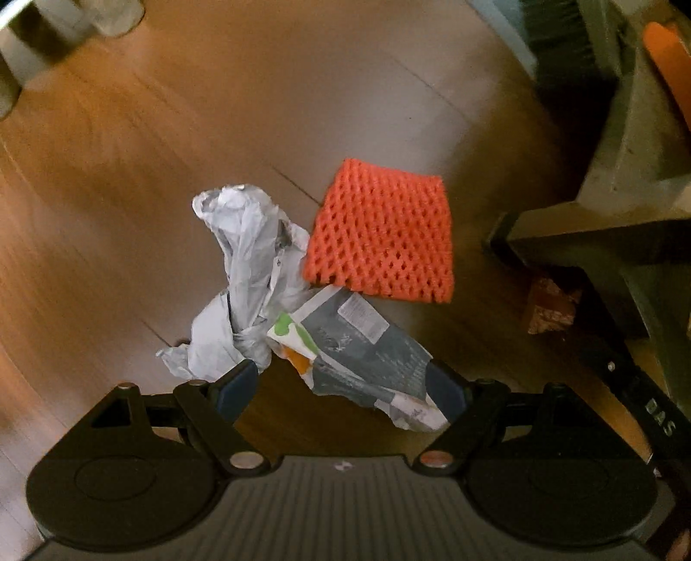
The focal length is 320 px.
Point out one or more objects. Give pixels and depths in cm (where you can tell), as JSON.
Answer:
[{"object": "printed wrapper", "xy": [367, 358]}, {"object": "floor", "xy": [130, 216], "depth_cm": 19.6}]

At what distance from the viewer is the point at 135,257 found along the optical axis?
200 millimetres

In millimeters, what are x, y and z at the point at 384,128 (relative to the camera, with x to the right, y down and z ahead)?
(32, -123, 227)

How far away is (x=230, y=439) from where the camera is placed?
66 millimetres

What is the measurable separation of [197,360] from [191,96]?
0.640 feet

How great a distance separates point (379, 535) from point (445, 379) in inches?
3.14

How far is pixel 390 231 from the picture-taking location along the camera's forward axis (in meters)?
0.204

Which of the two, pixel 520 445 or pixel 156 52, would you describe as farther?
pixel 156 52

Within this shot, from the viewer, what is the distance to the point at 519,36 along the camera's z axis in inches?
9.72

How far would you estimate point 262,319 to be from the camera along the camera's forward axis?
0.205 m

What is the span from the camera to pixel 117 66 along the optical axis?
0.179 meters

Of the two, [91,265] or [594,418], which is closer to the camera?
[594,418]

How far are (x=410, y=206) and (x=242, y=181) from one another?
0.381ft

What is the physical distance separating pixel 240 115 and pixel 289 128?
38mm

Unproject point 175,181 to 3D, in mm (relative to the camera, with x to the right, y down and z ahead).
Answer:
(-120, -76, 201)

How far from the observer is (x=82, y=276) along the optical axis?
0.191 m

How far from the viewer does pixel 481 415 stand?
0.251ft
